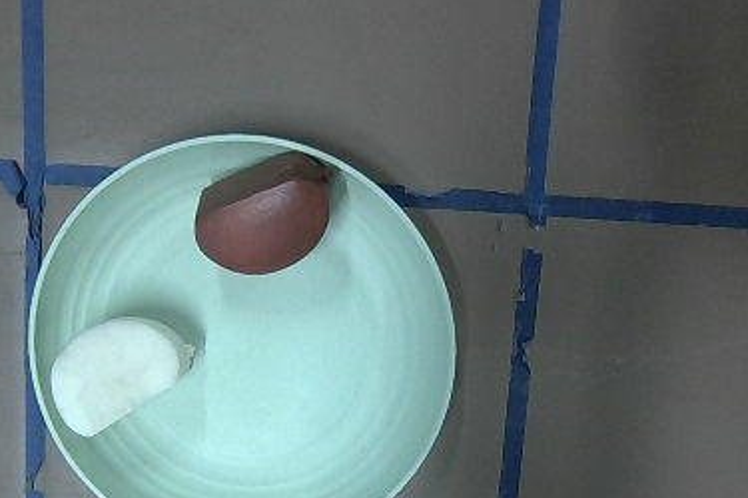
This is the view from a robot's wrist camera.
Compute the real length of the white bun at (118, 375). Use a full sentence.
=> A ruler laid along the white bun at (118, 375) would read about 6.2 cm.
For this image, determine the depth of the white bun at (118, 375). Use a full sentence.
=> In this image, the depth of the white bun at (118, 375) is roughly 41.3 cm.
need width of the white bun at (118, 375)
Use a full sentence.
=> The physical width of the white bun at (118, 375) comes out to 4.1 cm.
